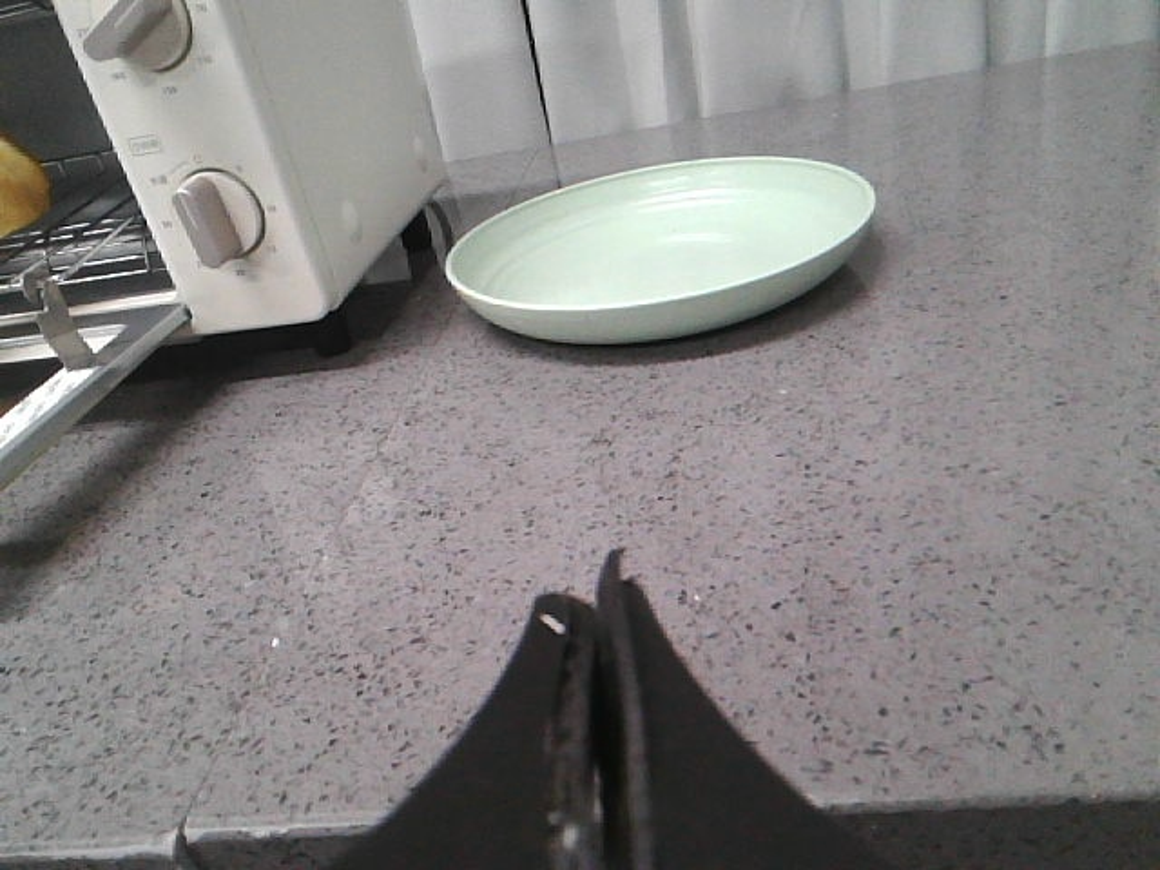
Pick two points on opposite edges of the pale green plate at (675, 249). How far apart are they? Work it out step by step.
Actual size ≈ 18.1 cm
Edge pixels: (458, 293), (872, 210)
Size in pixels = sqrt((872 - 458)^2 + (293 - 210)^2) = 422 px
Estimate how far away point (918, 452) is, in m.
0.267
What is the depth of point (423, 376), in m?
0.381
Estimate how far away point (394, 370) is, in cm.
39.0
